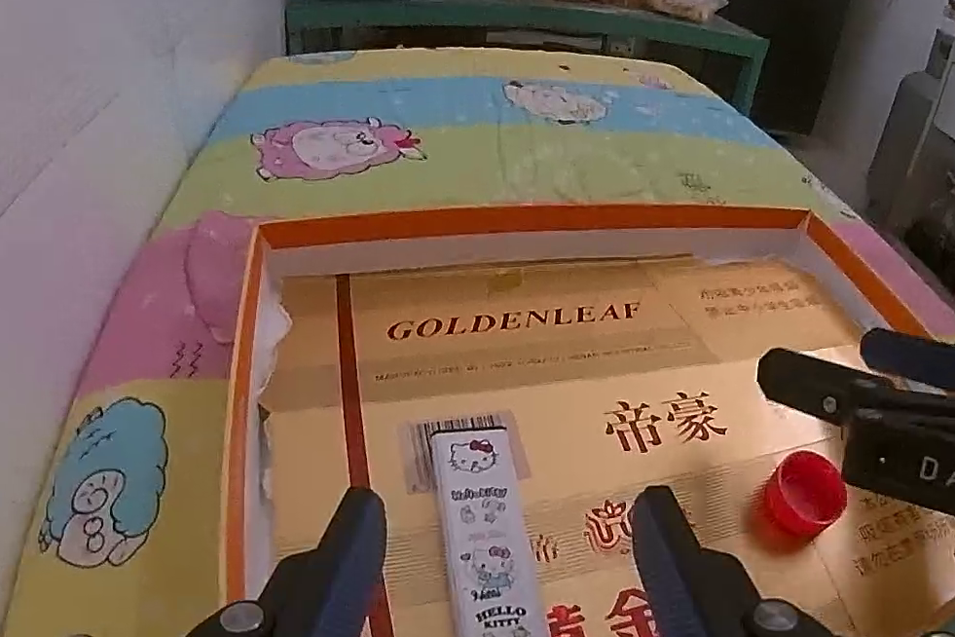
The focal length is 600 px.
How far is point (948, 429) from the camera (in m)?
0.121
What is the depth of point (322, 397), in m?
0.210
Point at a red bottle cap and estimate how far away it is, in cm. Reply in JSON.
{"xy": [803, 498], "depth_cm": 19.7}
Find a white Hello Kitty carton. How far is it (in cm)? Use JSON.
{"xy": [495, 594], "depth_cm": 15.4}
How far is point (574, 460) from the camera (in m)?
0.202
